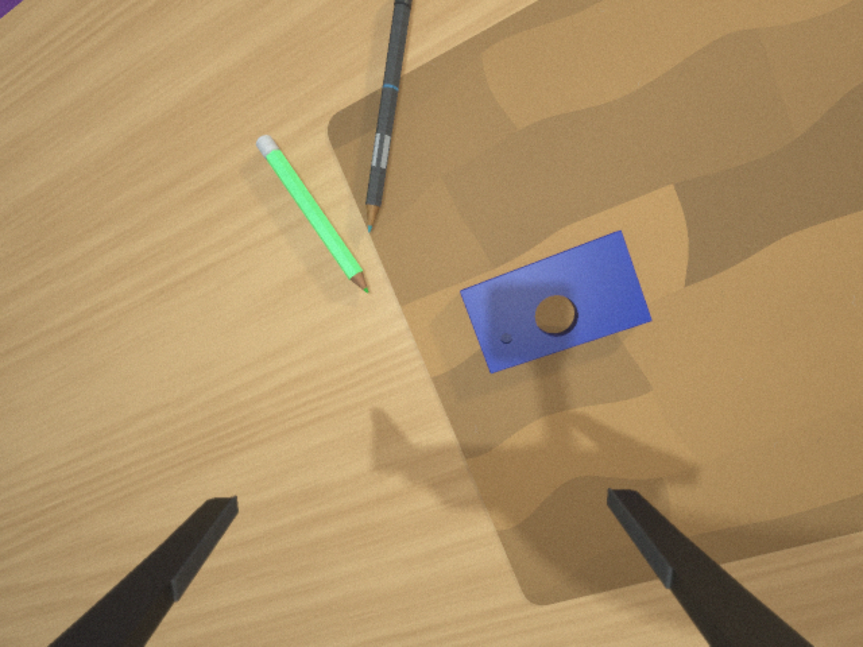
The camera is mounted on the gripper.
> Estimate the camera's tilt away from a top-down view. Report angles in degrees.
12
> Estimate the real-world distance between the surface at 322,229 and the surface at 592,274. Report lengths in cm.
15
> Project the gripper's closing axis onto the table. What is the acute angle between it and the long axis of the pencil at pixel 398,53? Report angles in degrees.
79
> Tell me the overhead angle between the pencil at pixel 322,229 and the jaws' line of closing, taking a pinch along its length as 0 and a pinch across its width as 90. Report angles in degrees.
55
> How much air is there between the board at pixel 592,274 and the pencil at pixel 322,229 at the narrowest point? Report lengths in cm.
6
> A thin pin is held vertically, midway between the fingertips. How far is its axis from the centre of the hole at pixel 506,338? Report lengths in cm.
4
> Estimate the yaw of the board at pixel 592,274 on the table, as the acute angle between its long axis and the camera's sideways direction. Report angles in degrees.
21
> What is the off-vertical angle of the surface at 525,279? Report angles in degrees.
90
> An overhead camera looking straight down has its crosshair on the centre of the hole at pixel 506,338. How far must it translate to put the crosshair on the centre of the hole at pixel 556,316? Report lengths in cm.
3
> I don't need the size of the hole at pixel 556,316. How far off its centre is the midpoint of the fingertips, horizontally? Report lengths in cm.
7
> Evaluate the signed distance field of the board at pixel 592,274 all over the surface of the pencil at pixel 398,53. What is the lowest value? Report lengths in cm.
6
